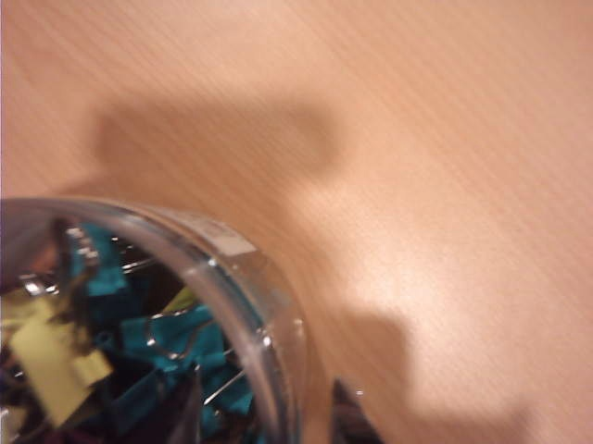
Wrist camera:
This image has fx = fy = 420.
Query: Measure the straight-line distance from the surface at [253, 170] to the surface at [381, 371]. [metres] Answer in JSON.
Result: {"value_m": 0.077}
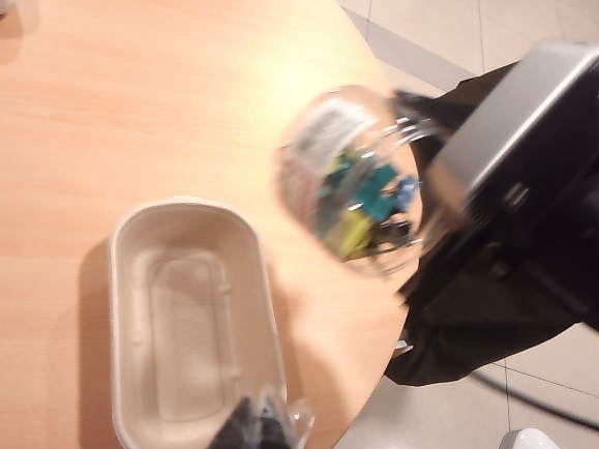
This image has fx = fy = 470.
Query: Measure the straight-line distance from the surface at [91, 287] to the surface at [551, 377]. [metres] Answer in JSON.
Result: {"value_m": 1.702}
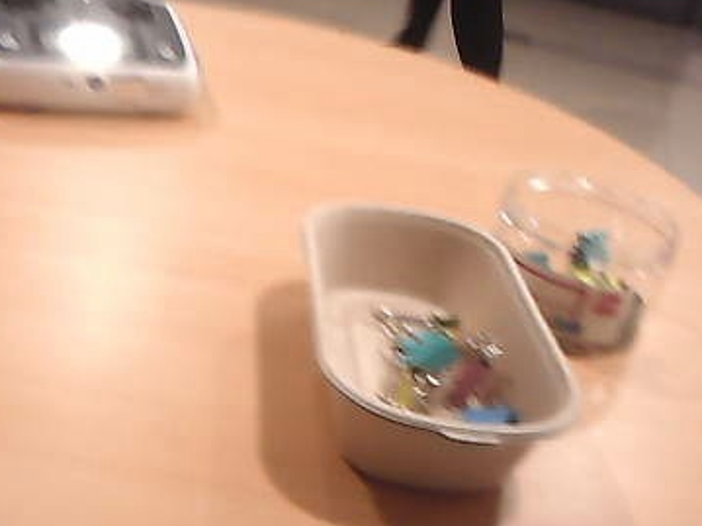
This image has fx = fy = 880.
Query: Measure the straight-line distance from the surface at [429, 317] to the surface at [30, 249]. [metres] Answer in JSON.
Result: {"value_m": 0.228}
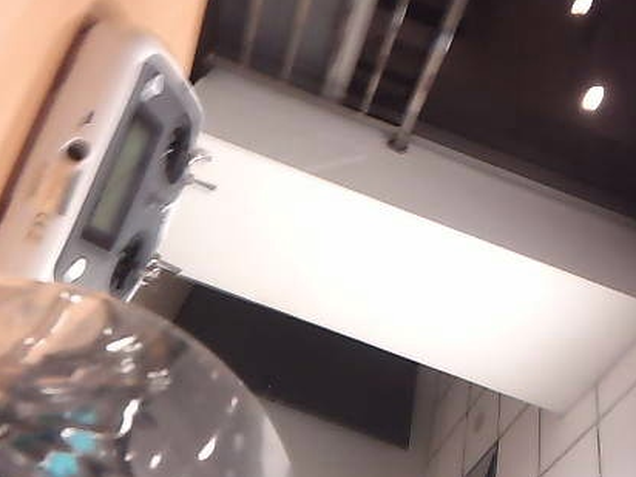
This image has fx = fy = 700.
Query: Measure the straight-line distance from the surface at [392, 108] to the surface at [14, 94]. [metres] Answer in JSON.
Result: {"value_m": 3.240}
